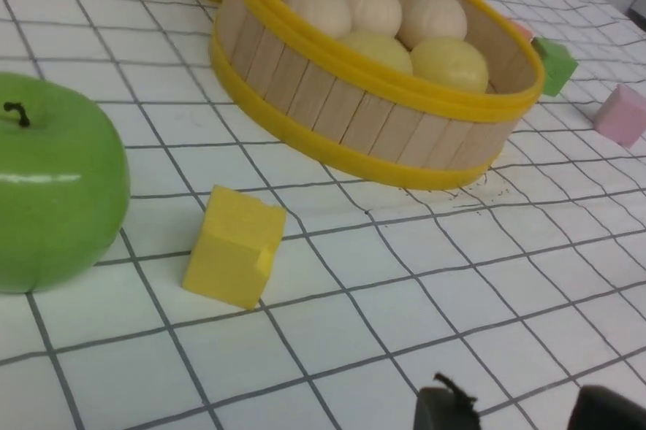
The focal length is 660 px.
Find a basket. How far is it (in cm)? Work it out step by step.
Location: (372, 124)
Edge pixels: (228, 94), (539, 94)
Size in pixels = 539 - 228 = 311 px
Actual size ≈ 19.0 cm
Distance from the camera = focal length * actual size / size in pixels = 660 * 19.0 / 311 = 40.3 cm
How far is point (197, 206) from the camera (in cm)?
32.5
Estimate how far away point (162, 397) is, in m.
0.244
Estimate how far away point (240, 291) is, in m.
0.282
